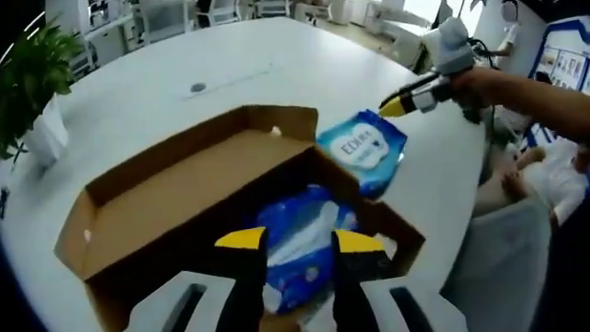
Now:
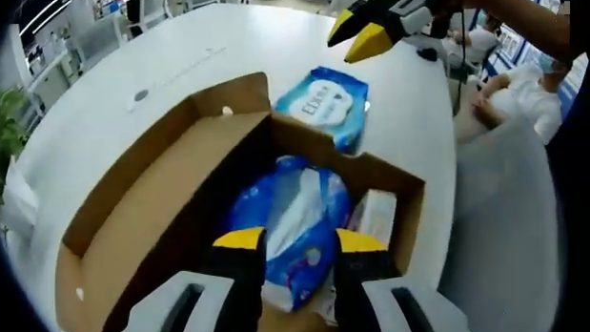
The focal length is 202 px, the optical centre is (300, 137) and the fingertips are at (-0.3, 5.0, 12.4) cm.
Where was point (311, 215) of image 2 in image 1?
[322, 240]
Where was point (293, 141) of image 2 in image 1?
[325, 174]
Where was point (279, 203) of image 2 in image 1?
[298, 223]
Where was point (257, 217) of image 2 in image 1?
[276, 228]
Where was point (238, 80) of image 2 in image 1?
[293, 109]
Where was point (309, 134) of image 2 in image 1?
[340, 173]
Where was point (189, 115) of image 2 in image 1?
[240, 123]
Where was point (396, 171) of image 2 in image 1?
[403, 224]
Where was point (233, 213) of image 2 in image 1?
[256, 219]
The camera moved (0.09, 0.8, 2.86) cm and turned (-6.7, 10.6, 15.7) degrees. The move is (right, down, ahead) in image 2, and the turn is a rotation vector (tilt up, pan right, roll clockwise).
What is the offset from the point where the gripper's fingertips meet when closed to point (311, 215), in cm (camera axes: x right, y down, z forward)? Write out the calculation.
In image 1: (322, 240)
Lens distortion: small
With the camera's turn undone = (322, 240) rotated by (6.7, -10.6, -15.7) degrees = (307, 207)
Shift in y = 207 - 215 = -8 px, too small to triangulate
Estimated depth ≈ 15.9 cm
Right of the camera ≈ 0.9 cm
Down from the camera ≈ 6.5 cm
From the fingertips = (right, down, depth) - fingertips = (0.9, 6.5, 15.9) - (-0.3, 5.0, 12.4) = (1.2, 1.5, 3.5) cm
Is that point where the fingertips would close? no
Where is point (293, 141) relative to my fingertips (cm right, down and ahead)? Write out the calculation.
In image 1: (325, 174)
Lens distortion: small
With the camera's turn undone = (325, 174) rotated by (6.7, -10.6, -15.7) degrees = (294, 147)
Shift in y = 147 - 141 = 6 px, too small to triangulate
Estimated depth ≈ 18.9 cm
Right of the camera = (x - centre x) × depth / focal length = (293 - 300) × 18.9 / 202 = -0.7 cm
Down from the camera = (y - centre y) × depth / focal length = (141 - 137) × 18.9 / 202 = 0.4 cm
From the fingertips = (right, down, depth) - fingertips = (-0.7, 0.4, 18.9) - (-0.3, 5.0, 12.4) = (-0.4, -4.6, 6.5) cm
Is that point where the fingertips would close? no
